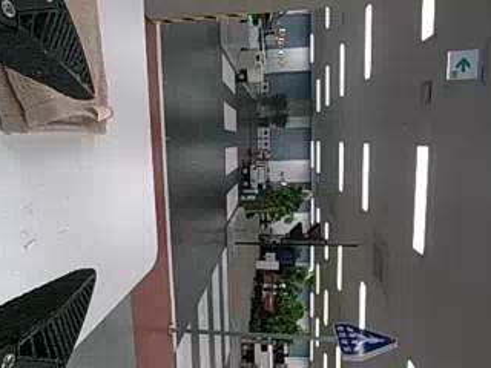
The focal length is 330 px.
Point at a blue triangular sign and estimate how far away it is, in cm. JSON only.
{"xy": [364, 344], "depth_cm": 278.2}
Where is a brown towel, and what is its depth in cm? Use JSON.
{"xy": [36, 109], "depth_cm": 27.4}
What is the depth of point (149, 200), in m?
0.597
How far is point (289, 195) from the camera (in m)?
9.600
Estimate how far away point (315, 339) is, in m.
2.967
